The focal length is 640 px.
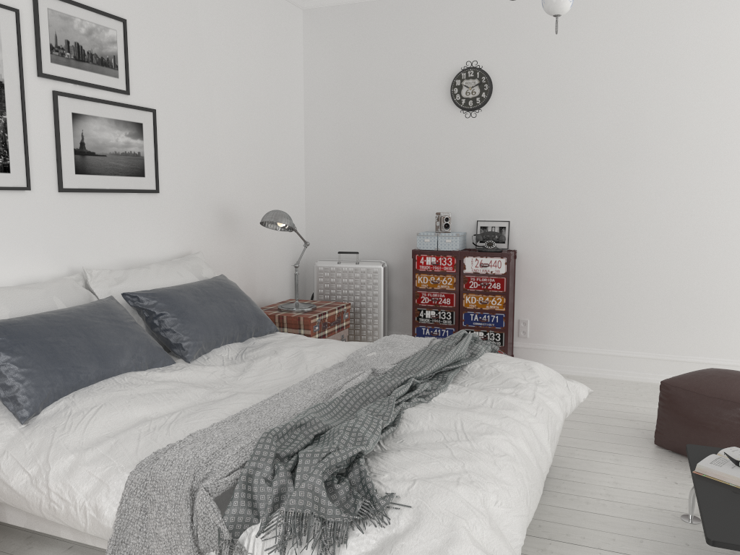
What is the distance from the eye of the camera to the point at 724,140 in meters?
4.31

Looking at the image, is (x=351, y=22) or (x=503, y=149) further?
(x=351, y=22)

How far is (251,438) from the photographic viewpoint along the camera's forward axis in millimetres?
1999

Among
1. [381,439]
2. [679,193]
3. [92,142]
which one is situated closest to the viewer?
[381,439]

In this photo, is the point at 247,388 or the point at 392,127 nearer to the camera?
the point at 247,388

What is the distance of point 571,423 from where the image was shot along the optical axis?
3.80 metres

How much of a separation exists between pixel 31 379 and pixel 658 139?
13.5ft

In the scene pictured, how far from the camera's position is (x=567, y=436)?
3.60 meters

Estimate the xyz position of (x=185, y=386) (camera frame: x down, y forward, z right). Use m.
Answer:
(0.45, 2.66, -0.77)

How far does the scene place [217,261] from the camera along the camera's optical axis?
440cm

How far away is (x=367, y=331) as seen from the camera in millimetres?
5173

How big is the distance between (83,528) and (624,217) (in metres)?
3.97

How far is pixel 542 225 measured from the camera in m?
4.83

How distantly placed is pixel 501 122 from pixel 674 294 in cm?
176

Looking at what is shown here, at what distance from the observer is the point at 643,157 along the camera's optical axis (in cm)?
451

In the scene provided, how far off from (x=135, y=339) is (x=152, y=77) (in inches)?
68.2

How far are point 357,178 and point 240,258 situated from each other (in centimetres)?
128

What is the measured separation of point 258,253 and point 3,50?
7.67 ft

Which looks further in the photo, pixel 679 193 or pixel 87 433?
pixel 679 193

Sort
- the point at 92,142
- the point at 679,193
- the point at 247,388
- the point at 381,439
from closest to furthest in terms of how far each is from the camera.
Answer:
the point at 381,439 < the point at 247,388 < the point at 92,142 < the point at 679,193

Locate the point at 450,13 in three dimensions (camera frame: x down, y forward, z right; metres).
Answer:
(-2.02, 4.90, 0.62)

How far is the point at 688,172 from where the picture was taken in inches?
174

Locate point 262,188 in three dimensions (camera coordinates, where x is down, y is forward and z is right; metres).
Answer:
(-0.68, 4.90, -0.82)
